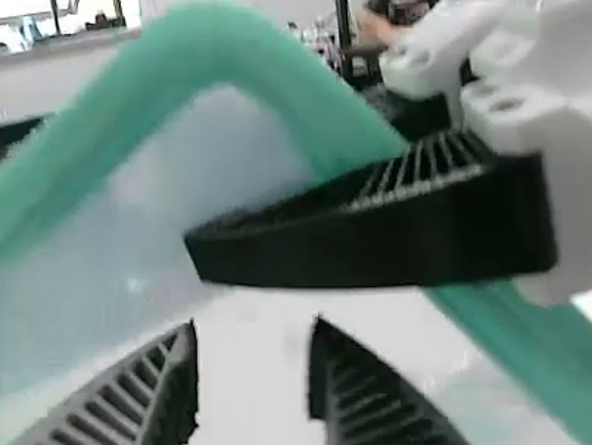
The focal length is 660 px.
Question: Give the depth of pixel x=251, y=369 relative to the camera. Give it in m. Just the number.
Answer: 0.588

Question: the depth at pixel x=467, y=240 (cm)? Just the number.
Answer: 12.0

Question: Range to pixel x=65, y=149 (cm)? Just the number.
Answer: 13.8

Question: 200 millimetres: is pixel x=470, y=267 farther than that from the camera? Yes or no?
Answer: no

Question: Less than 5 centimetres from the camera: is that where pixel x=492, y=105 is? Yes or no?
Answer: no

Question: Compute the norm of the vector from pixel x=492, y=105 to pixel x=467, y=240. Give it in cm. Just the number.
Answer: 2.5

